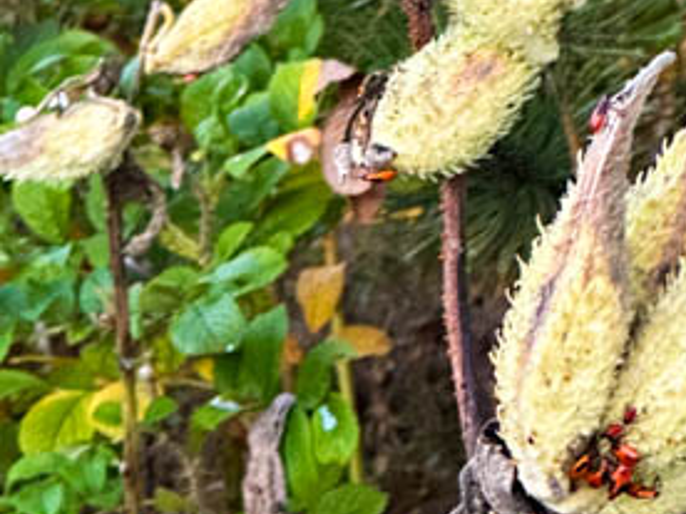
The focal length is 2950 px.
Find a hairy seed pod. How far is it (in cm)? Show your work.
Location: (570, 311)
Endpoints: (530, 490), (659, 58)
Span in the image = sqrt((659 - 530)^2 + (490 - 58)^2) = 451 px
True span: about 9.3 cm
Depth = focal length * true span / span in the image = 2950 * 9.3 / 451 = 60.8 cm
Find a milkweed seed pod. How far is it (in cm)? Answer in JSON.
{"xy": [669, 351], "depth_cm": 61.8}
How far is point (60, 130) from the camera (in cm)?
77.6
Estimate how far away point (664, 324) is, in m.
0.620
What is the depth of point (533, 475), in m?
0.624
